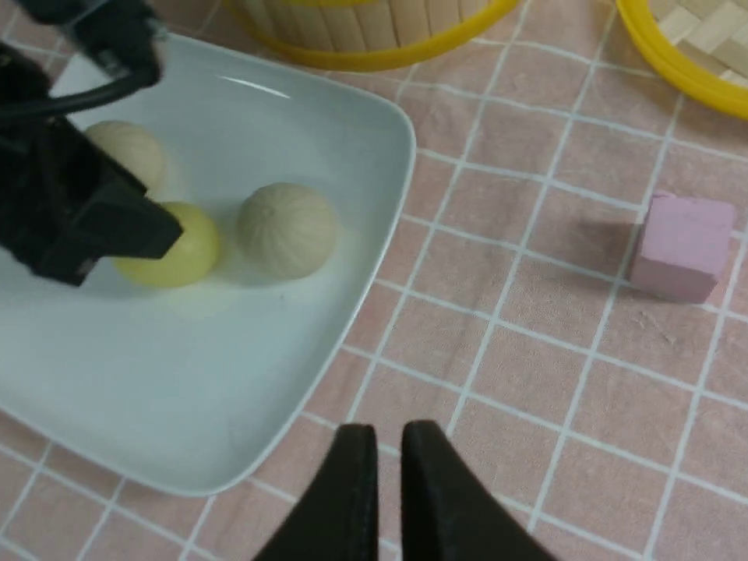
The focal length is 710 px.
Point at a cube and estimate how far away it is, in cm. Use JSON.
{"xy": [682, 252], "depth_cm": 30.7}
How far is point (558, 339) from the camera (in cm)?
34.1
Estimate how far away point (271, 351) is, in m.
0.365
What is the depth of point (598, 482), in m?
0.315
